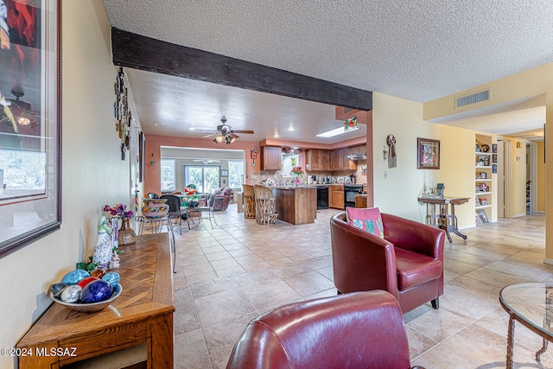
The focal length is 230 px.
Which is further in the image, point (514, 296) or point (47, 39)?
point (514, 296)

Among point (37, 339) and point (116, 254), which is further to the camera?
point (116, 254)

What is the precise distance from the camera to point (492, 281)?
244 centimetres

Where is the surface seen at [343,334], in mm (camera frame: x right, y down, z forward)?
(208, 464, 719)

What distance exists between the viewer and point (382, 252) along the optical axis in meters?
1.62

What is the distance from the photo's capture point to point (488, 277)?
2.53m

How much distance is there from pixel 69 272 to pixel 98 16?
5.60ft

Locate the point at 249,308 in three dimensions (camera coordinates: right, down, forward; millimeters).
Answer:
(-234, 1062, 1990)

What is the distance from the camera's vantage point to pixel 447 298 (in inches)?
83.6

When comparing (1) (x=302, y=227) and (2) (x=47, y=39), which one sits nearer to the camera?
(2) (x=47, y=39)

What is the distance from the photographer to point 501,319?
1.79m

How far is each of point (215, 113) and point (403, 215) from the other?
400 cm

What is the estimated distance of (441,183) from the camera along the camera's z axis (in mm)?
4398

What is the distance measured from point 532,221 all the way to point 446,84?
4847 mm

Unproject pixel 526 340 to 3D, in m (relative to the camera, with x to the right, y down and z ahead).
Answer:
(1.70, 1.06, 1.58)

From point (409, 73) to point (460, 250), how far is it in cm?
271

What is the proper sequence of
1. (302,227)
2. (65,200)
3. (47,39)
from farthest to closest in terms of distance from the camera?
(302,227), (65,200), (47,39)

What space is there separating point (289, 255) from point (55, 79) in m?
3.04

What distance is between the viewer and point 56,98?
2.95ft

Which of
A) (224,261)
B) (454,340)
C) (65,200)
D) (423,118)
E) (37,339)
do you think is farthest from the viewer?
(423,118)

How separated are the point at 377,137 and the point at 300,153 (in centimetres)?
512

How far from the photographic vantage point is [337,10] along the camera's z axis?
6.13 ft

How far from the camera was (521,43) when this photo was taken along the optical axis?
2379 millimetres
